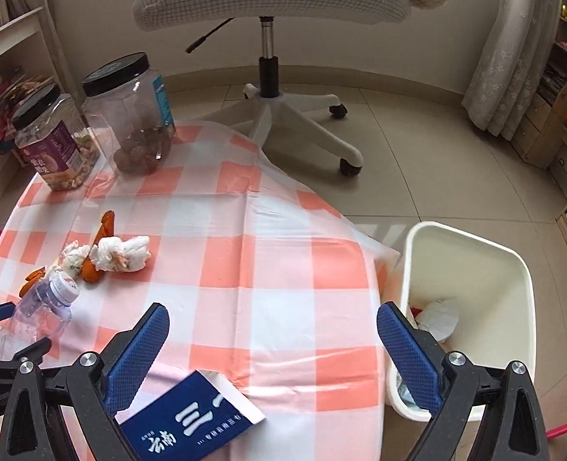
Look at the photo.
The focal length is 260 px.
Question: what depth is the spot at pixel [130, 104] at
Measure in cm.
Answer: It's roughly 23.7 centimeters from the lens.

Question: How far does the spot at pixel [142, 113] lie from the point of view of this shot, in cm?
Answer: Its depth is about 25.9 centimeters.

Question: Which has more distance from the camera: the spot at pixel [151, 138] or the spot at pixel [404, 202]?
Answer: The spot at pixel [404, 202] is farther.

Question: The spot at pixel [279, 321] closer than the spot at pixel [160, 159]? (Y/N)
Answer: Y

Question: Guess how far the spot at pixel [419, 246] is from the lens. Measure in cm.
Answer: Approximately 28.8 centimeters.

